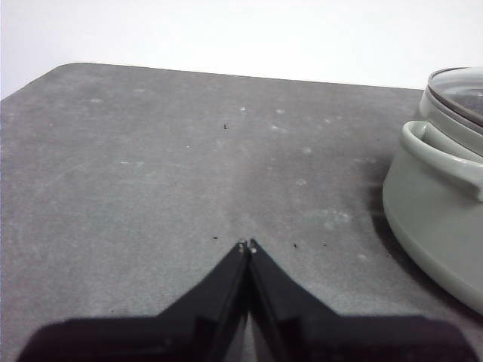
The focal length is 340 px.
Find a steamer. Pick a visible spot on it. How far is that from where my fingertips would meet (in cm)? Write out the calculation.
Where the fingertips would meet: at (246, 250), depth ~ 13.3 cm
Steamer: at (441, 196), depth ~ 23.8 cm
Ahead = object depth - fingertip depth = 23.8 - 13.3 = 10.5 cm
Right of the fingertips ~ 13.5 cm
Down from the fingertips ~ -1.7 cm
Total distance = sqrt(ahead**2 + right**2 + down**2) = sqrt(10.5**2 + 13.5**2 + (-1.7)**2) = 17.2 cm
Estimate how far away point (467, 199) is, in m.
0.222
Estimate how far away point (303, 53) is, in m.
0.732
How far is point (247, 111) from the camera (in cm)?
57.3
